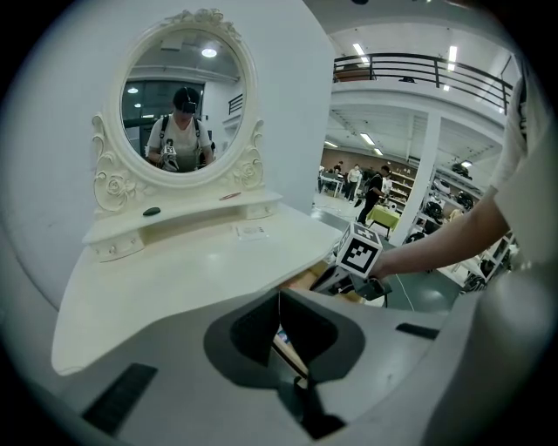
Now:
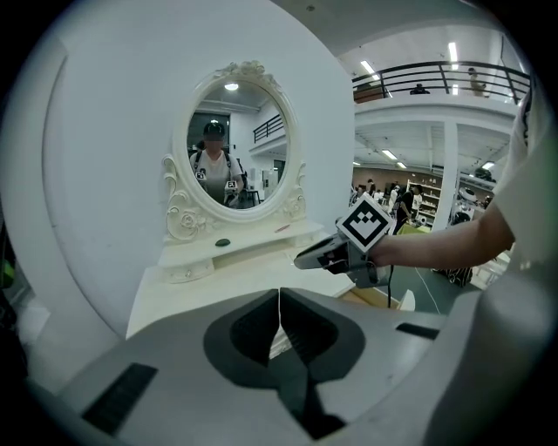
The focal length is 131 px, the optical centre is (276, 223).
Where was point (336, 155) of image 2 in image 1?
[306, 120]
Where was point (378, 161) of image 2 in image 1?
[355, 145]
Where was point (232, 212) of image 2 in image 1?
[167, 175]
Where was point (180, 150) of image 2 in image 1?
[111, 105]
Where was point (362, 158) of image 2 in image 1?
[339, 141]
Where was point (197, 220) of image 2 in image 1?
[125, 186]
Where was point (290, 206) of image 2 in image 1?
[242, 170]
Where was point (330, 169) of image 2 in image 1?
[297, 134]
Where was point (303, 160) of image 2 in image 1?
[261, 117]
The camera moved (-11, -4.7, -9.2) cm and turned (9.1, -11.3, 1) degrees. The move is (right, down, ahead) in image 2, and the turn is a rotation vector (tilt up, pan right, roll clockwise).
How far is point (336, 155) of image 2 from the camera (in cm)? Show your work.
Same point in image 1: (306, 120)
Lens distortion: too large to triangulate
Estimated depth ≈ 80.2 cm
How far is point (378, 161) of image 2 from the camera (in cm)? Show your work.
Same point in image 1: (355, 145)
Lens distortion: too large to triangulate
Estimated depth ≈ 387.0 cm
